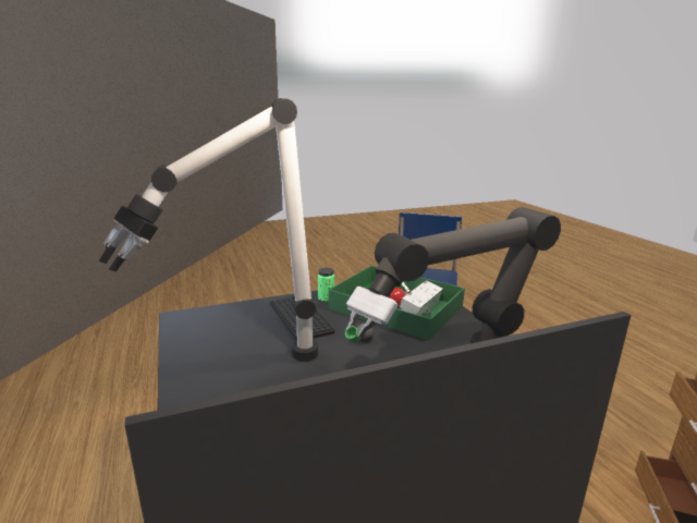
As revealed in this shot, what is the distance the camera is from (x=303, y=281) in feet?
4.085

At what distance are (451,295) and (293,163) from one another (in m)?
0.847

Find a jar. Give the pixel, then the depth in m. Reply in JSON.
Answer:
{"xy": [325, 282], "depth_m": 1.667}

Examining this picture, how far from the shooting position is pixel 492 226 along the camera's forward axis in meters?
1.240

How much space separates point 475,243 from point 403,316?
1.250 ft

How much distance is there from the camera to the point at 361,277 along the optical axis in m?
1.795

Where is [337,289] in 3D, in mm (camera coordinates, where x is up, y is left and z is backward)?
(-102, 42, -1663)

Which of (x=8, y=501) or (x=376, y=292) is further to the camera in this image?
(x=8, y=501)

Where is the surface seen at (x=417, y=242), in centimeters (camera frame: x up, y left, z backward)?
(5.0, -18.2, -118.3)

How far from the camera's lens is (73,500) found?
6.197 ft

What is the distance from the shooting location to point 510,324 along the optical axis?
1.305 m

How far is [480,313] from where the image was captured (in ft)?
4.398

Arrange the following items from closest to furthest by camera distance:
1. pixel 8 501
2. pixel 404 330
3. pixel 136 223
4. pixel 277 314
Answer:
pixel 136 223
pixel 404 330
pixel 277 314
pixel 8 501

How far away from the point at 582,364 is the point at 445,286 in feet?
2.220

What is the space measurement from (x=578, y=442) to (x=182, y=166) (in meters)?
1.220

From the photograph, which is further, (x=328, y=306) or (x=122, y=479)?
(x=122, y=479)

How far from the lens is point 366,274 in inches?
71.94

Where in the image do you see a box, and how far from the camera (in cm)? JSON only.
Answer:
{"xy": [422, 299], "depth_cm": 156.3}

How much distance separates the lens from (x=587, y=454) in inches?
46.65
